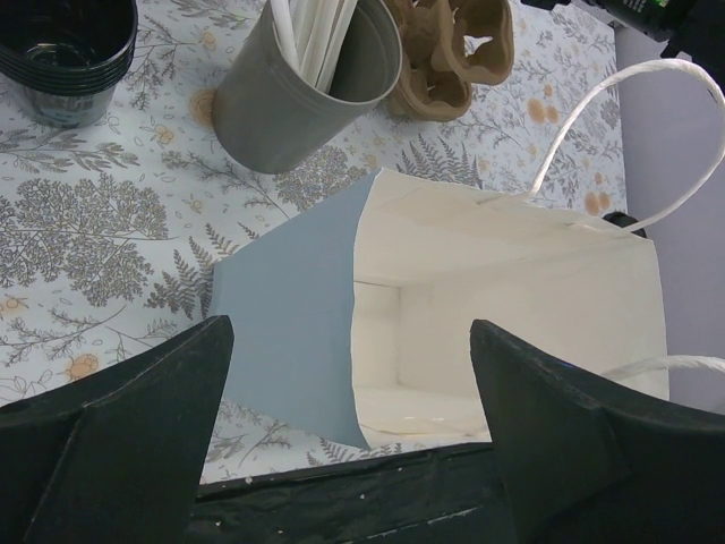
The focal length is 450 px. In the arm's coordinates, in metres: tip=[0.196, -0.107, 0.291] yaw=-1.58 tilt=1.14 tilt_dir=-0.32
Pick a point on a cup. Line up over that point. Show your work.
Cup: pixel (273, 119)
Spot straight below the gripper: (176, 342)
Gap right in the picture ≈ 0.038 m
Gap up in the picture ≈ 0.169 m
Picture right, in the arm's axes = (cos(yaw), sin(yaw)) = (cos(-1.58), sin(-1.58)) = (-0.009, -1.000)
Picture up, in the arm's axes = (-sin(yaw), cos(yaw)) = (1.000, -0.009)
Move = gap right · picture right + gap up · picture up = 0.038 · (-0.009, -1.000) + 0.169 · (1.000, -0.009) = (0.169, -0.040) m
Target = tip + move = (0.196, -0.107) + (0.169, -0.040) = (0.365, -0.147) m
Distance to move = √(0.169² + (-0.040)²) = 0.174 m
Lined up before the move (within 0.02 m)? 0.174 ≥ 0.02, so no
